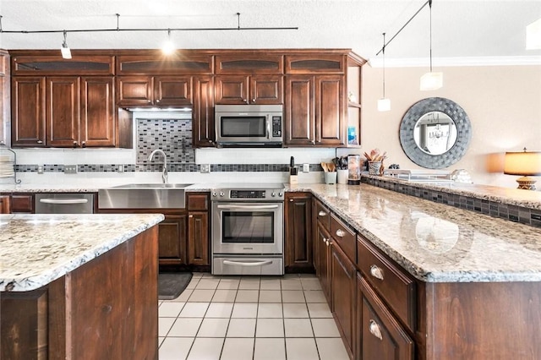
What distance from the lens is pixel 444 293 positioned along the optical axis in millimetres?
714

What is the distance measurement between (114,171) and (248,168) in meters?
1.67

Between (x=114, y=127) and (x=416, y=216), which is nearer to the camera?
(x=416, y=216)

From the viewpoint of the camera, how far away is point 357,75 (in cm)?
357

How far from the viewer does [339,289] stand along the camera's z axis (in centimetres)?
171

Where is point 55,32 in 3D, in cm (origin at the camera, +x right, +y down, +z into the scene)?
(-213, -146, 282)

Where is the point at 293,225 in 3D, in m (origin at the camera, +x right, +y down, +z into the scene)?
(0.24, 0.47, 2.93)

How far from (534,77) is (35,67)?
5.96m

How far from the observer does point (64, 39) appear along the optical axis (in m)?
2.66

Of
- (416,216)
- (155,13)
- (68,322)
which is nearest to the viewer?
(68,322)

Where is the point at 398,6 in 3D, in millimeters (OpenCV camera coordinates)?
(1068, -1449, 2373)

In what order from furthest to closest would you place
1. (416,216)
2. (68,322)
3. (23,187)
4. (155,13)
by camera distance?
(23,187) > (155,13) > (416,216) > (68,322)

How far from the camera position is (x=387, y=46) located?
3186 millimetres

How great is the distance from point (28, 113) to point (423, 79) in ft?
13.3

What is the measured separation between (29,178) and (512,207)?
4.67 meters

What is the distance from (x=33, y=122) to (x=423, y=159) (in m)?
4.64

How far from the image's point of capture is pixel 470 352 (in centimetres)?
71

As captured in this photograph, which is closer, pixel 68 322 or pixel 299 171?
pixel 68 322

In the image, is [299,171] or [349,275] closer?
[349,275]

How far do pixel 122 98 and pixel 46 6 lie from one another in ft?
3.33

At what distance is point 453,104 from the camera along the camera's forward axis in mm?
3562

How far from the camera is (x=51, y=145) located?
3.24m

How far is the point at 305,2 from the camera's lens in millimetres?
2348
